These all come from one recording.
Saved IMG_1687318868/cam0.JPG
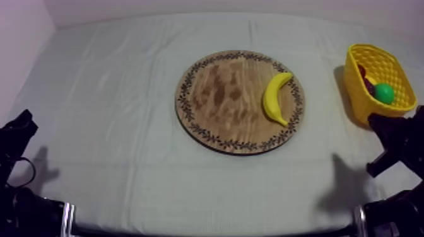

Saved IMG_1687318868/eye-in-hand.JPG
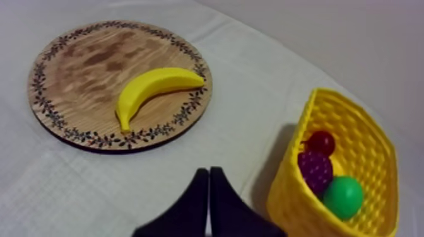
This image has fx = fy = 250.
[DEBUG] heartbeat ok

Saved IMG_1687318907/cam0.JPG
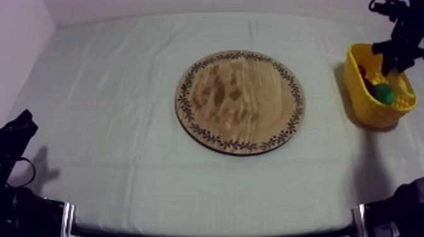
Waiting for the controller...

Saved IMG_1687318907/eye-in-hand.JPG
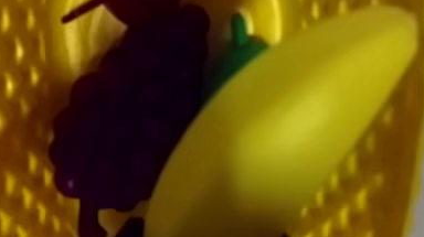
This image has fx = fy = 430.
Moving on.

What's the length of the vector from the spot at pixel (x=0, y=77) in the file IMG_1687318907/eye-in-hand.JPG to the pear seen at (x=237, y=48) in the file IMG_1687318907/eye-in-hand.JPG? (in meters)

0.12 m

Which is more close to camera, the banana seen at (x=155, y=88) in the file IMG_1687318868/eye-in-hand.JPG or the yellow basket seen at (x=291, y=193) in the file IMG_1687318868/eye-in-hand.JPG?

The yellow basket

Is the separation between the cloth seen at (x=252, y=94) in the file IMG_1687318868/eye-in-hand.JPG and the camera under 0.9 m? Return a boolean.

True

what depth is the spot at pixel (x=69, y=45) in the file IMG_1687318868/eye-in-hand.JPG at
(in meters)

0.36 m

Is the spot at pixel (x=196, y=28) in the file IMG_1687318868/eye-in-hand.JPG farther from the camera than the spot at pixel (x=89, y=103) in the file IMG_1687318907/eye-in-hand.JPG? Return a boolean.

True

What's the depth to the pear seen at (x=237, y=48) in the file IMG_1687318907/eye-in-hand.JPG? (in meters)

0.22 m

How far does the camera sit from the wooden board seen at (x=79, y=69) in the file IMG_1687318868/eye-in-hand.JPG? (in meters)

0.35 m

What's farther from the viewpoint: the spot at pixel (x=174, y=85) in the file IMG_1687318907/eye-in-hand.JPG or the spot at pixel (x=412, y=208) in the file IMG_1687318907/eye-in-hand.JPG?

The spot at pixel (x=174, y=85) in the file IMG_1687318907/eye-in-hand.JPG

